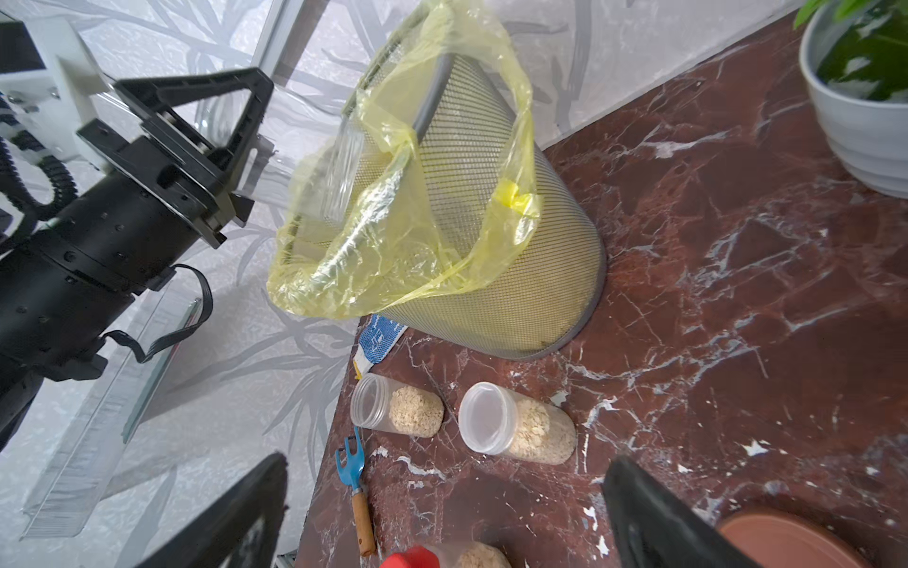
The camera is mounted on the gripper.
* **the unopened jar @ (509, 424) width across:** 5.3 centimetres
